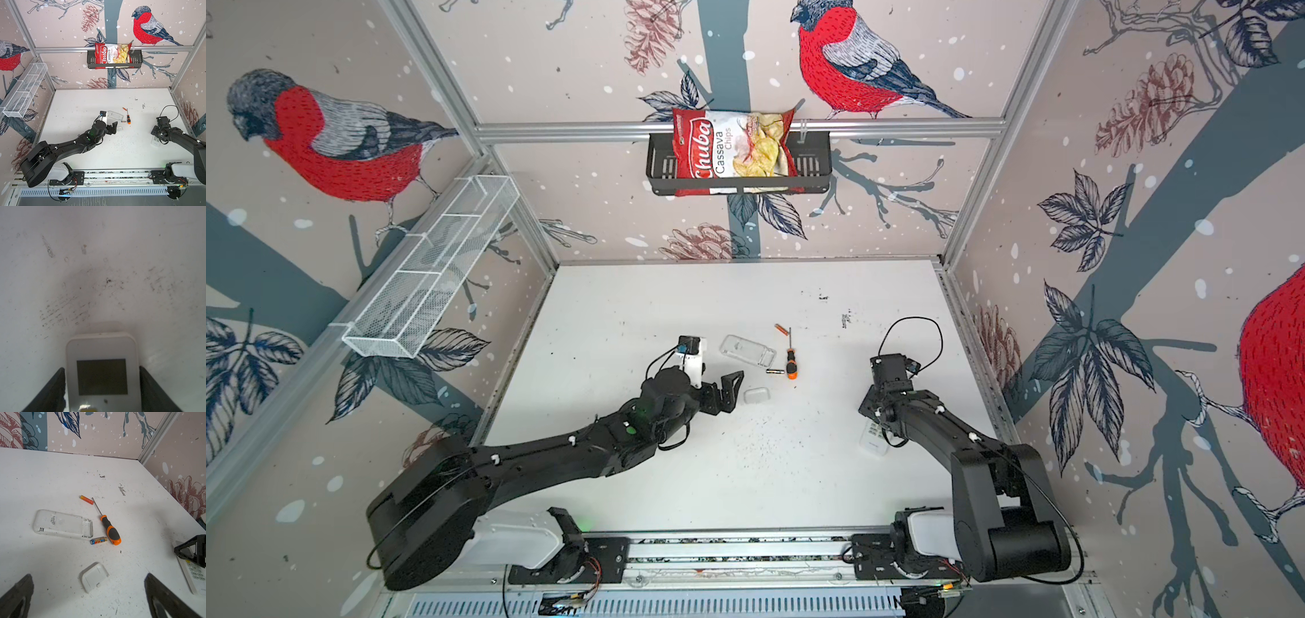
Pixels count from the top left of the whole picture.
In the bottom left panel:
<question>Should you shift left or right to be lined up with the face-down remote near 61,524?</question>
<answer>For the face-down remote near 61,524, it's left.</answer>
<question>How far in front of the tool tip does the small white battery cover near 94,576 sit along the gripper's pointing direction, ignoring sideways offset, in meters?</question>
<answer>About 0.090 m, forward only.</answer>
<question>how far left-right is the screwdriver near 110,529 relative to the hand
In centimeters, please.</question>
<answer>Something like 5.9 cm to the right.</answer>
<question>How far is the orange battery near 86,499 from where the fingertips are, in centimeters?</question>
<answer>Roughly 26.4 cm.</answer>
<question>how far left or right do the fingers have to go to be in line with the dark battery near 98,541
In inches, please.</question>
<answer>1.1 in to the right, roughly.</answer>
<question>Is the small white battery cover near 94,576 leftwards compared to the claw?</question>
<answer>No.</answer>
